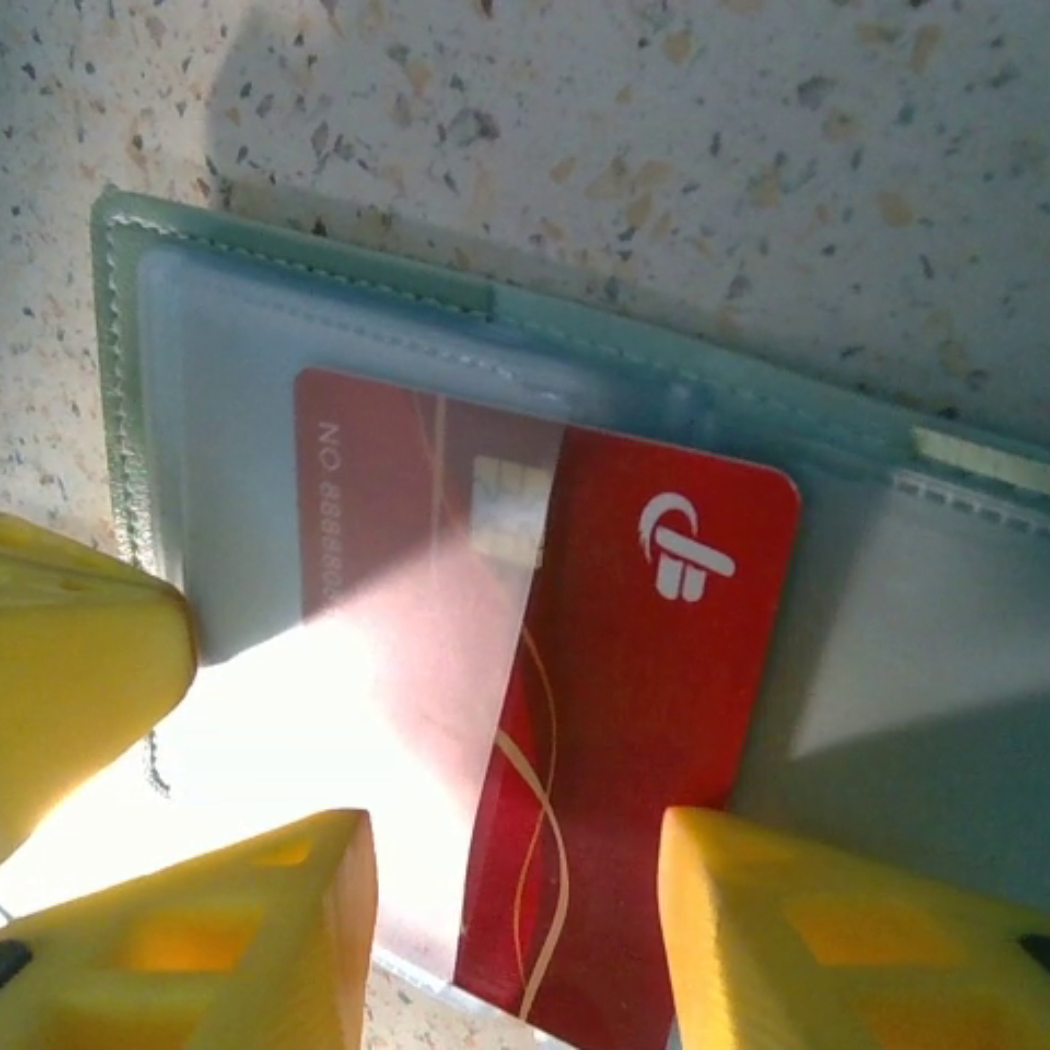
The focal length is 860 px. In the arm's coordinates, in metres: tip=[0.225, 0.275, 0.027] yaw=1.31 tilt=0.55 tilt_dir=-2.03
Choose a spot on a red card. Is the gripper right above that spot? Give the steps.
Red card: at (655, 659)
Going straight down, the gripper lands at: (549, 814)
Offset right in the picture ≈ 0.012 m
Offset up in the picture ≈ 0.023 m
Picture right, in the arm's axes = (cos(yaw), sin(yaw)) = (cos(1.31), sin(1.31)) = (0.258, 0.966)
Picture up, in the arm's axes = (-sin(yaw), cos(yaw)) = (-0.966, 0.258)
Move = offset right × picture right + offset up × picture up = 0.012 × (0.258, 0.966) + 0.023 × (-0.966, 0.258) = (-0.019, 0.018) m
Goal = tip + move = (0.225, 0.275) + (-0.019, 0.018) = (0.206, 0.293) m
Distance to move = √((-0.019)² + 0.018²) = 0.026 m
Lined up (within 0.02 m)? 0.026 ≥ 0.02, so no
